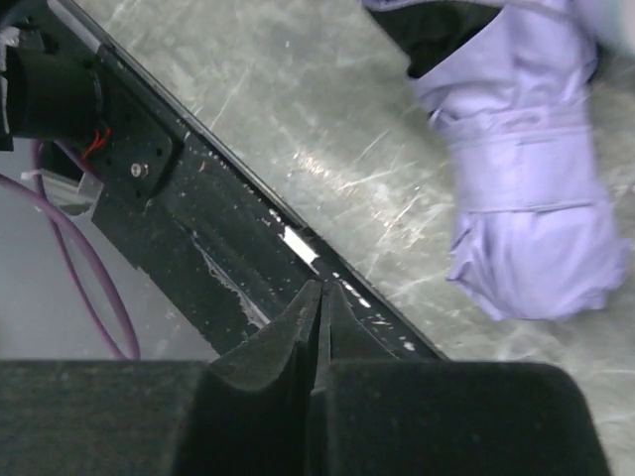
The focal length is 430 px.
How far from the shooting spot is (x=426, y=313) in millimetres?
252

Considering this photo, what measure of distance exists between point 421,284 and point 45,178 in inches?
13.49

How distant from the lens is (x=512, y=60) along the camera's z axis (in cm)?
15.7

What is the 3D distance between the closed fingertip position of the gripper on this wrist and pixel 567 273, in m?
0.099

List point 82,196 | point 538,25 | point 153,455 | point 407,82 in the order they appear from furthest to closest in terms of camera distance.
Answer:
point 82,196 → point 407,82 → point 538,25 → point 153,455

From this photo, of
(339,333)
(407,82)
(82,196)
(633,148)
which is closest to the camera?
(339,333)

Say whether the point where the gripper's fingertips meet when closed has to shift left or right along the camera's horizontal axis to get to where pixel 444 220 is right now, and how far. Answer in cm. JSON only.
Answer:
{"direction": "right", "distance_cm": 7.0}

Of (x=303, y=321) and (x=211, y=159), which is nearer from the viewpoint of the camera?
(x=303, y=321)

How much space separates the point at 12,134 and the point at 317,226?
0.214m

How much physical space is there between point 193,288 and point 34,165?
206 millimetres

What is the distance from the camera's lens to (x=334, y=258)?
0.276 metres

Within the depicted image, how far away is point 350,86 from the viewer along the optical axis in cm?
25.6

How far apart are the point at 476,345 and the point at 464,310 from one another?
2.1 cm

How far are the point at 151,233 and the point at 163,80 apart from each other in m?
0.117

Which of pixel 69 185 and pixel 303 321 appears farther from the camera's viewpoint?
pixel 69 185

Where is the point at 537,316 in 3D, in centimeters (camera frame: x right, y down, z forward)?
(9.1, 3.3, 17.3)

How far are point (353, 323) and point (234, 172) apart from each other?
22.2 centimetres

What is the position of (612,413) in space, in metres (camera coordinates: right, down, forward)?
(0.151, 0.090, 0.211)

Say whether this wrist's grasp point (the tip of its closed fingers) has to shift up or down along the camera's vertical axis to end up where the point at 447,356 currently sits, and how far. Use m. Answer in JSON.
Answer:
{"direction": "down", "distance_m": 0.052}

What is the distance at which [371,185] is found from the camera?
0.846 ft

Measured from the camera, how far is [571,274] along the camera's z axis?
166mm

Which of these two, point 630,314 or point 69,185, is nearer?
point 630,314

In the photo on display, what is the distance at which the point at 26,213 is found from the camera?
16.75 inches

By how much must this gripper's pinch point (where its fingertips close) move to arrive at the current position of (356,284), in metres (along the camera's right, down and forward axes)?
(0.023, 0.011, 0.121)

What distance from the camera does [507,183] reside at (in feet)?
0.547

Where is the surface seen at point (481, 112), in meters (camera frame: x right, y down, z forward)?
(0.066, -0.050, 0.168)

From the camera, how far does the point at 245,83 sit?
0.291m
